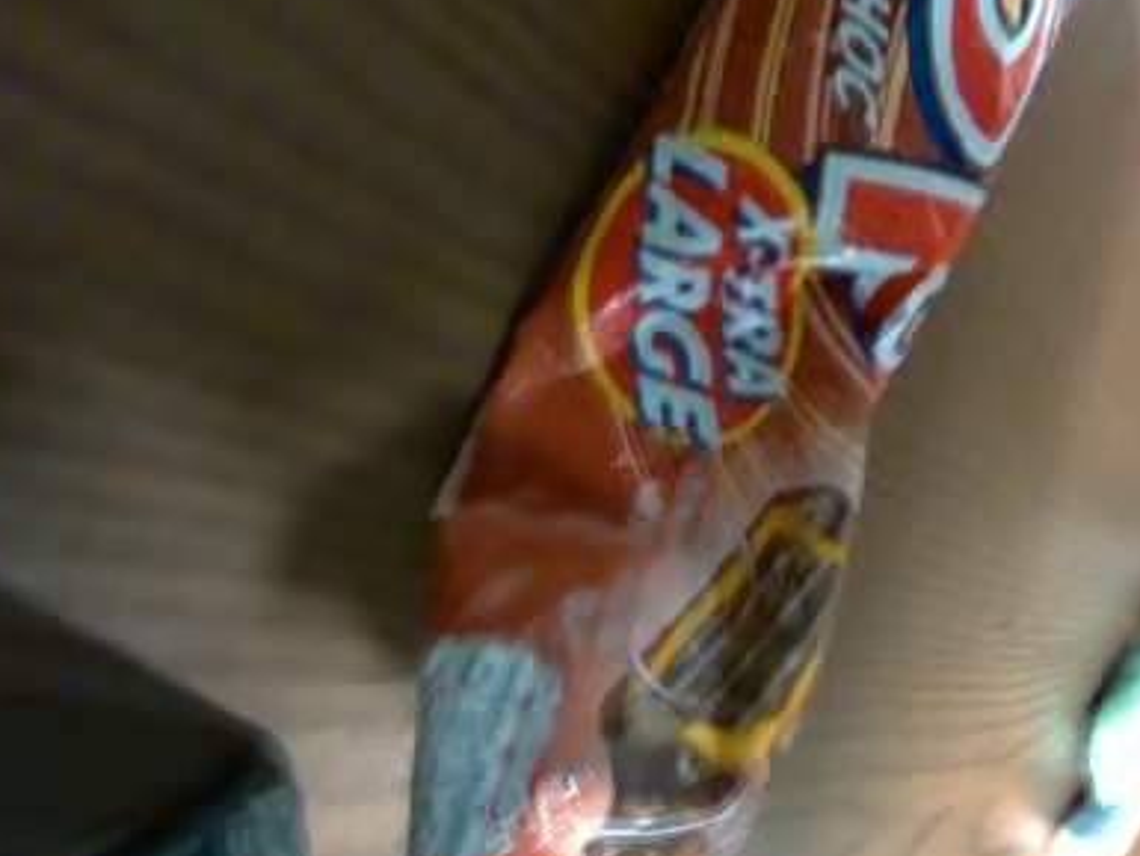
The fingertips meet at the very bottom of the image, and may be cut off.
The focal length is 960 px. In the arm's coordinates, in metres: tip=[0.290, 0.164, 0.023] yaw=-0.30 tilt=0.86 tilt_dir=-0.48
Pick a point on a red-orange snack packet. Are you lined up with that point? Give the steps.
Red-orange snack packet: at (652, 487)
Spot straight below the gripper: (711, 834)
Error right in the picture ~ 0.009 m (measured parallel to the ground, though from here the point appears left of the landing spot)
Error up in the picture ~ 0.030 m
Picture right, in the arm's axes = (cos(yaw), sin(yaw)) = (cos(-0.30), sin(-0.30)) = (0.955, -0.296)
Picture up, in the arm's axes = (-sin(yaw), cos(yaw)) = (0.296, 0.955)
Move = error right * picture right + error up * picture up = 0.009 * (0.955, -0.296) + 0.030 * (0.296, 0.955) = (0.017, 0.026) m
Goal = tip + move = (0.290, 0.164) + (0.017, 0.026) = (0.307, 0.190) m
Distance to move = sqrt(0.017**2 + 0.026**2) = 0.031 m
Lined up (within 0.02 m)? 0.031 >= 0.02, so no
